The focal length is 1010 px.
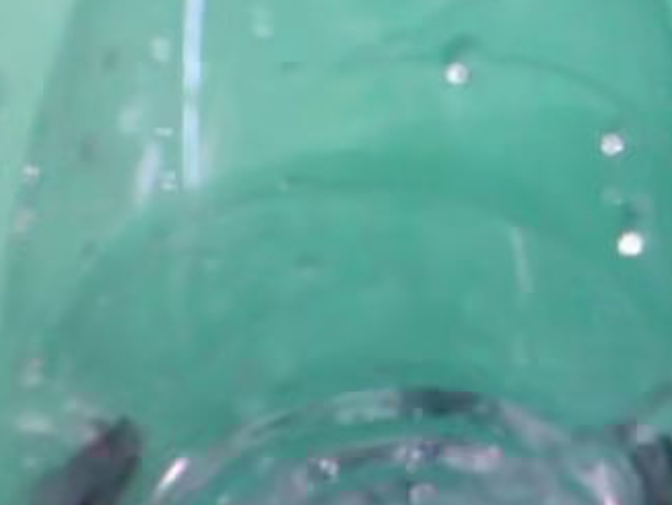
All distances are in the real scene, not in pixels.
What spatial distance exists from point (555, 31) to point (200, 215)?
15.1cm

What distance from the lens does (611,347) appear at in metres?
0.247

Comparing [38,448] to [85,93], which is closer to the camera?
[38,448]

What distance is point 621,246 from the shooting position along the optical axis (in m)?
0.271

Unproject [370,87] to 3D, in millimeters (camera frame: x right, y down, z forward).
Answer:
(11, -55, 333)

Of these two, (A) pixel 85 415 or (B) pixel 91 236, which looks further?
(B) pixel 91 236

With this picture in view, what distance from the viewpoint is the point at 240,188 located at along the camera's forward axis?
0.294 meters

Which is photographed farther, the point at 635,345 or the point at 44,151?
the point at 44,151

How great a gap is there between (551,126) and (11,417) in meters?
0.180

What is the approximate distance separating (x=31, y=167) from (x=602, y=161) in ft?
0.557

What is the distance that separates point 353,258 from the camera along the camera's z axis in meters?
0.273

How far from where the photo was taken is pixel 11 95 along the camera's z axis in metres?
0.331

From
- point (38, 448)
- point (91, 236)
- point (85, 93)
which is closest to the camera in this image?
point (38, 448)

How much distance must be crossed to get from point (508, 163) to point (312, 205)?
6.2 cm

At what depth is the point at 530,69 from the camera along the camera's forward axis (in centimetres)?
33.9

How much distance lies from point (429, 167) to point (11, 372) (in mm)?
130

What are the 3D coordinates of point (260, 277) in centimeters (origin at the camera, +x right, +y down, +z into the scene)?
(-2.0, 0.6, 26.7)

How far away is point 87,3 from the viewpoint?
37.7 centimetres

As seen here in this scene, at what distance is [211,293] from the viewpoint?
0.263 meters

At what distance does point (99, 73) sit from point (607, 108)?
0.550ft

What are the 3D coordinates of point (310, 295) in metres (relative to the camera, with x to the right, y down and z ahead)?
(-0.007, 0.011, 0.263)

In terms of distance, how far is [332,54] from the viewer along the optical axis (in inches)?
13.69

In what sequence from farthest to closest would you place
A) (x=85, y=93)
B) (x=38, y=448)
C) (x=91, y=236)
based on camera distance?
(x=85, y=93)
(x=91, y=236)
(x=38, y=448)
